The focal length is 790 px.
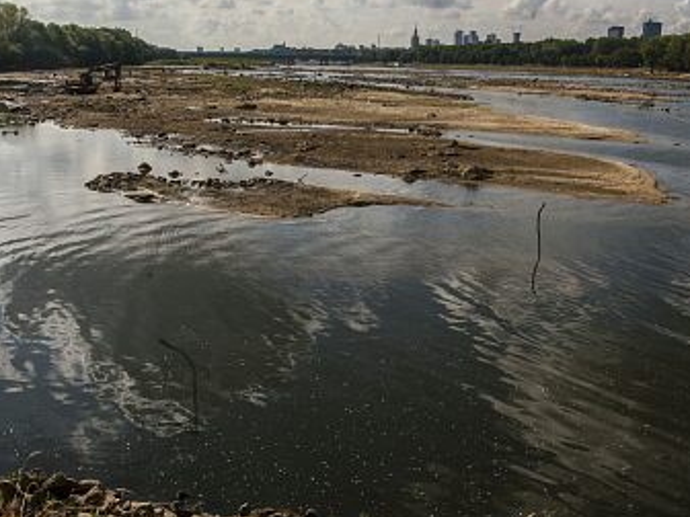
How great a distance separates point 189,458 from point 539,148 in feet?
156

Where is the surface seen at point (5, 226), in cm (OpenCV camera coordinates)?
(-1272, -119, 2936)

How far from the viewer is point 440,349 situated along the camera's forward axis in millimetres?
18878

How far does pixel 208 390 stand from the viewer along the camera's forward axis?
1619 cm

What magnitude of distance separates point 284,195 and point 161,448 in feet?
74.2

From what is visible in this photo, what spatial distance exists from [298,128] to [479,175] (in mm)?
24974

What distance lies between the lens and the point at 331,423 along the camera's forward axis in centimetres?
1511

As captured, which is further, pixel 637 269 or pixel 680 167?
pixel 680 167

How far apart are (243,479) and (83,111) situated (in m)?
68.5

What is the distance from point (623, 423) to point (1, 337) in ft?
46.3

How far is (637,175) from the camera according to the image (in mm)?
44817

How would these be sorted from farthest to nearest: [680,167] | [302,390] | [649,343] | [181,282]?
[680,167] → [181,282] → [649,343] → [302,390]

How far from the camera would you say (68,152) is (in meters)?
49.4

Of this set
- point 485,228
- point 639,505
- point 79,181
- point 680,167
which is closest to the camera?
point 639,505

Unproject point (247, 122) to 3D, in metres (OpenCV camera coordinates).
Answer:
(-8.43, -11.79, 67.93)

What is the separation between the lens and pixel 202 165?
44770 millimetres

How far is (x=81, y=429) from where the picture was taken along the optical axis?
1456 cm

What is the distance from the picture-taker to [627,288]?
24.1 m

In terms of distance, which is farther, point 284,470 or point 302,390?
point 302,390

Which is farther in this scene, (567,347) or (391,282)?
(391,282)

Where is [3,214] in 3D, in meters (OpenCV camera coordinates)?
(-13.72, -1.77, 31.47)

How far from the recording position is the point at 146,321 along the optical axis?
2000 centimetres

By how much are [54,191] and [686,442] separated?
29.9 meters
